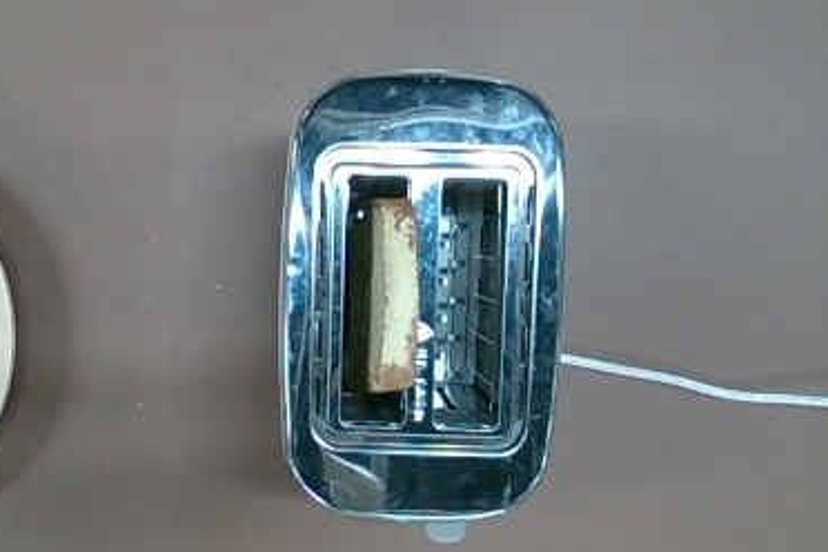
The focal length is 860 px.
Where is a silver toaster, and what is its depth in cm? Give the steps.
Pixel: (424, 203)
Edge pixels: (415, 521), (427, 71)
Span in the image = √((427 − 415)² + (521 − 71)²) = 450 px
Physical span ≈ 24.7 cm
Depth = focal length × physical span / span in the image = 860 × 24.7 / 450 = 47.2 cm
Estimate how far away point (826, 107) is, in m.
0.63
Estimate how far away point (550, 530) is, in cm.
66.4
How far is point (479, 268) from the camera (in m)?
0.52
